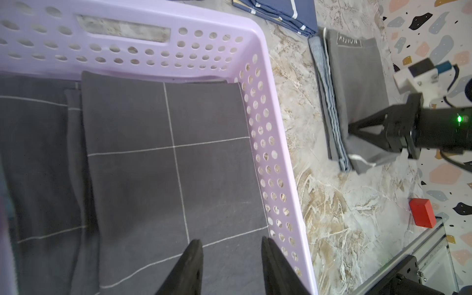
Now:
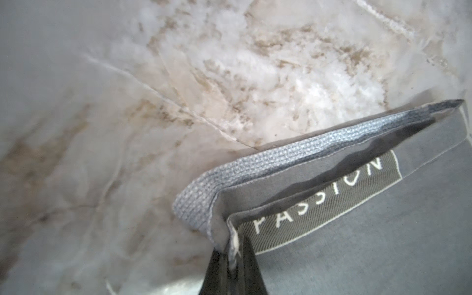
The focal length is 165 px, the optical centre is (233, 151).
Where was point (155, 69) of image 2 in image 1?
[283, 61]
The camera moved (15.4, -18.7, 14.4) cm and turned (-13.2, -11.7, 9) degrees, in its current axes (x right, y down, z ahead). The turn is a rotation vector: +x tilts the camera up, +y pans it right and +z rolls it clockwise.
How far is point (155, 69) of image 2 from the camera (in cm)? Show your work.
Match in image 1: (283, 61)
Lens distortion: small, but non-square pixels can throw off triangulation
Estimated depth ~ 8.6 cm
